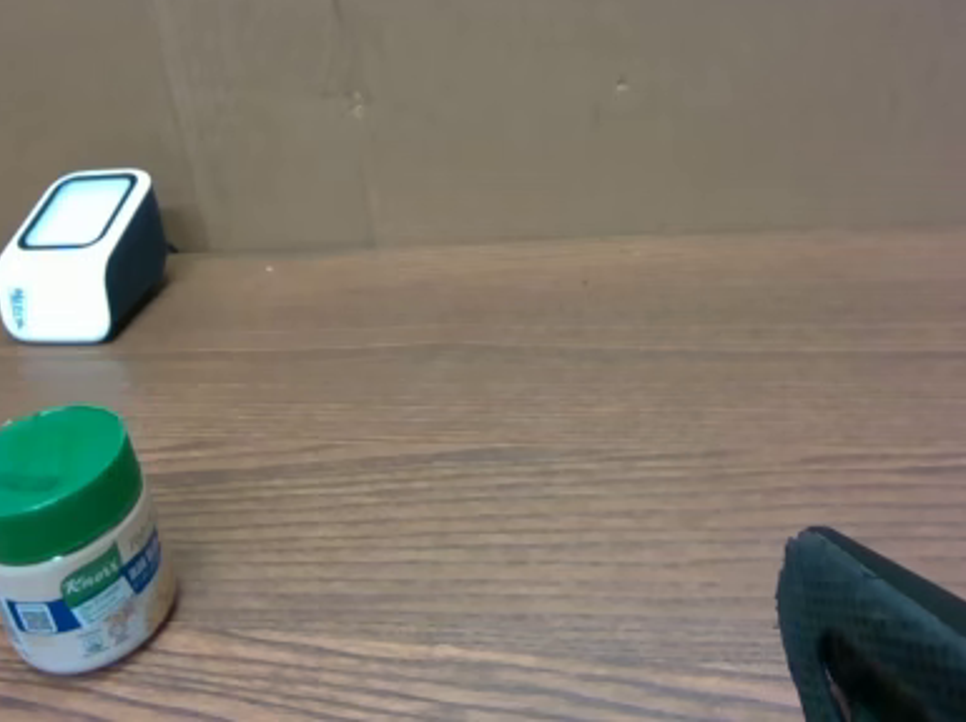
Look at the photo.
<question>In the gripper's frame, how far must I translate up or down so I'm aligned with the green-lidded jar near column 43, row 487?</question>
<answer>Go 121 millimetres down.</answer>
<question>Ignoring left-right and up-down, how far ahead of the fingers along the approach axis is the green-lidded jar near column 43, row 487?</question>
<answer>158 millimetres ahead.</answer>
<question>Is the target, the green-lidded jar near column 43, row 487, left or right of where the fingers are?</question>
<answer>Left for the green-lidded jar near column 43, row 487.</answer>
